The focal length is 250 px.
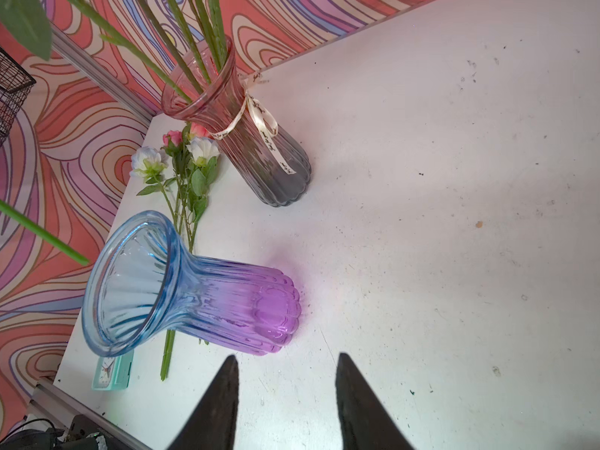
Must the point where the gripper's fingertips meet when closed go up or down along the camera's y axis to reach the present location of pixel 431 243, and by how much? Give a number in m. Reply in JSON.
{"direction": "up", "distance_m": 0.029}

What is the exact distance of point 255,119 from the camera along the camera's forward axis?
282 millimetres

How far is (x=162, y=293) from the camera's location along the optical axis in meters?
0.16

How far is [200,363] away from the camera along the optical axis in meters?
0.38

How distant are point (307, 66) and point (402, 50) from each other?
18.5 centimetres

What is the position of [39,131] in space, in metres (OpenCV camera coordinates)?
(-0.632, -0.213, 0.565)

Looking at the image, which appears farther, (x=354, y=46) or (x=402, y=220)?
(x=354, y=46)

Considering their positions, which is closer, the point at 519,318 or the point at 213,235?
the point at 519,318

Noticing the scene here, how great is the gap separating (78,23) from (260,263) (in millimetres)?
717

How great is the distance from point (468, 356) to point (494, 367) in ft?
0.07

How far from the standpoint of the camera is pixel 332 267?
0.35 meters

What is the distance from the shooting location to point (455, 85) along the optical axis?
1.203 feet

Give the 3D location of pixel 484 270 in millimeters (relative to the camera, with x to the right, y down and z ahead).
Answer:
(190, 44, 277)

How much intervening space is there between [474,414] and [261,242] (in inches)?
12.21

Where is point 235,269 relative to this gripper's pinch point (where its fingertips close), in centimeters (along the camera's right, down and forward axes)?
(-6.1, -0.6, 16.5)

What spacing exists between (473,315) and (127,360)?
536 millimetres

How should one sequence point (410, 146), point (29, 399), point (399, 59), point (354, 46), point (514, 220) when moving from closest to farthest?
point (514, 220)
point (410, 146)
point (399, 59)
point (354, 46)
point (29, 399)

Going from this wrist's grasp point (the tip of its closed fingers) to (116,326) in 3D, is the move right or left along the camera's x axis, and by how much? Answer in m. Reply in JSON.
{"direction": "left", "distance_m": 0.136}

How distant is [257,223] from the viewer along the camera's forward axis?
0.43m

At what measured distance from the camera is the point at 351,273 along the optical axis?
333mm

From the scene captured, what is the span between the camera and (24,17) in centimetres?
10.9

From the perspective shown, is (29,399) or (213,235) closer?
(213,235)

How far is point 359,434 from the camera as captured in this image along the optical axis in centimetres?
6.8

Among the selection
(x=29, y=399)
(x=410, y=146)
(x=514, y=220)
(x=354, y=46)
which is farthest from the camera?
(x=29, y=399)

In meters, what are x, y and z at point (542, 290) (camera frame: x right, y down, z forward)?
(0.226, 0.057, 0.254)

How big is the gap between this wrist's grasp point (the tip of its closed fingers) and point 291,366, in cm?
25.8

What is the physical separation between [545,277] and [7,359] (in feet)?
3.08
